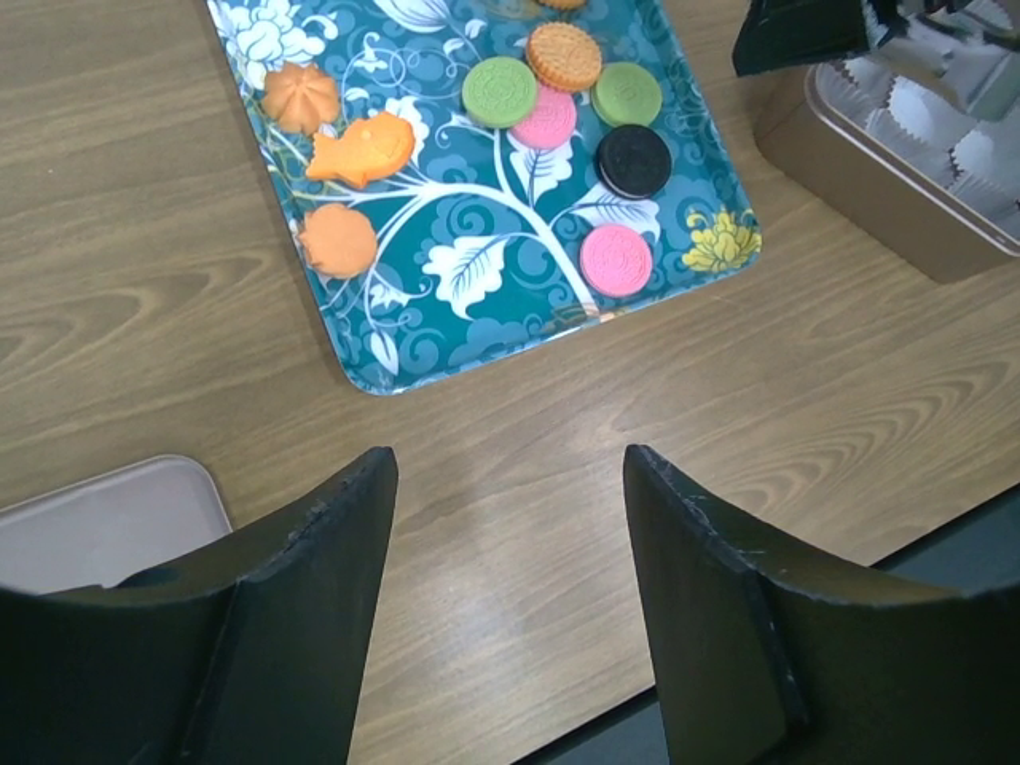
A gripper closing on the green cookie located at (501, 86) needs an opening of about 4 centimeters.
Seen from the camera, the green cookie located at (501, 86) lies at a depth of 36 centimeters.
Straight-line distance, the pink cookie located at (614, 251) to the tray located at (472, 282): 9 centimeters.
From the lens, the tray located at (472, 282) is about 35 centimeters away.
From the image, the width of the pink cookie located at (614, 251) is estimated at 4 centimeters.
